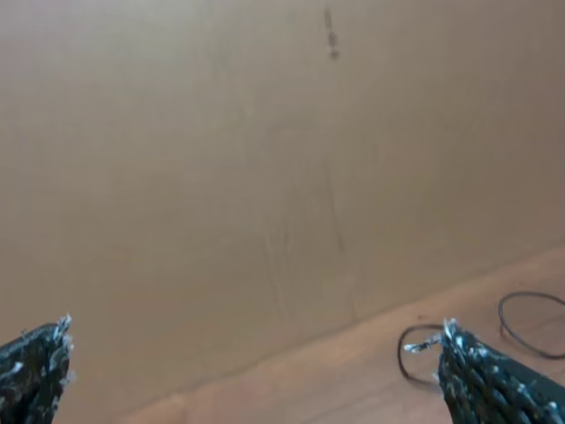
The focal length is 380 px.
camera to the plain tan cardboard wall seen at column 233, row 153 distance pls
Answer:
The plain tan cardboard wall seen at column 233, row 153 has a depth from the camera of 63.0 cm.
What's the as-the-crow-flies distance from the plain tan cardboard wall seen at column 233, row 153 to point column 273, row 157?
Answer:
The distance from the plain tan cardboard wall seen at column 233, row 153 to point column 273, row 157 is 6.9 cm.
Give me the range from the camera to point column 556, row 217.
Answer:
Point column 556, row 217 lies at roughly 87.1 cm from the camera.
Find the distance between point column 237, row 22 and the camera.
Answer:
The estimated depth of point column 237, row 22 from the camera is 57.4 cm.
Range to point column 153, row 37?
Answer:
Point column 153, row 37 appears at a camera distance of 54.6 cm.
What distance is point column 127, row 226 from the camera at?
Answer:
Point column 127, row 226 appears at a camera distance of 61.2 cm.
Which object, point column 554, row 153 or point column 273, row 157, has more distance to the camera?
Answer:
Between point column 554, row 153 and point column 273, row 157, the object deeper in the scene is point column 554, row 153.
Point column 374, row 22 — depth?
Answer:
Point column 374, row 22 has a depth from the camera of 63.6 cm.
